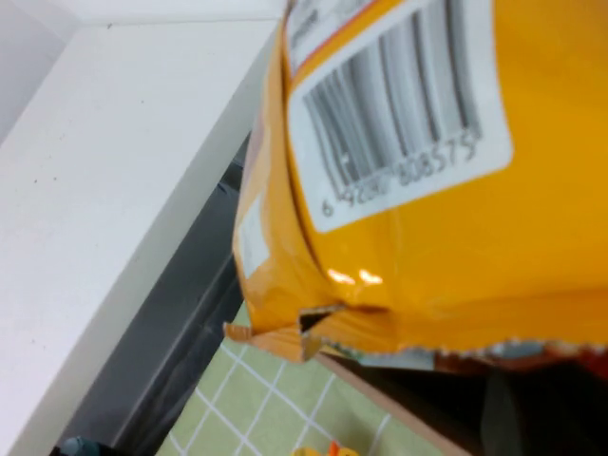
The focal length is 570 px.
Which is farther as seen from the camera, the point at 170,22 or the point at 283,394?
the point at 170,22

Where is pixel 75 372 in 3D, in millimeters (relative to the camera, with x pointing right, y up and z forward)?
(-200, -117, 514)

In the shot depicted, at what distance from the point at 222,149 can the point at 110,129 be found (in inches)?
8.40

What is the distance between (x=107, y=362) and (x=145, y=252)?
0.134m

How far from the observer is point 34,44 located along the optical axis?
0.866m

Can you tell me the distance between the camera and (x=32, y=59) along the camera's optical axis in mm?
868

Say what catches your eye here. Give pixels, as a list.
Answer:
- bag [427,190]

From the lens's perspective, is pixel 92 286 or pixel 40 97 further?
pixel 40 97

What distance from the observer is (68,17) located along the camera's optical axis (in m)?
0.856

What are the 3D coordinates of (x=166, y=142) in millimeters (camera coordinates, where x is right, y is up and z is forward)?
(-138, 101, 589)

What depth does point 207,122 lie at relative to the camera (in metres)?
0.554

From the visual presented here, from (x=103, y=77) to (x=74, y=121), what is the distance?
2.86 inches

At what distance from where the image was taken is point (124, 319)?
0.531 m

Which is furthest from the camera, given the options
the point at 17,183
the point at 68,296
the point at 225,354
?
the point at 17,183

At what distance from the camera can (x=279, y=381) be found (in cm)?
42.4

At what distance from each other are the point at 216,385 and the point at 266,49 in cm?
31.8

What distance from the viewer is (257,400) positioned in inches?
16.92

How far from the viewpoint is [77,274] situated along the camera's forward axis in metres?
0.575
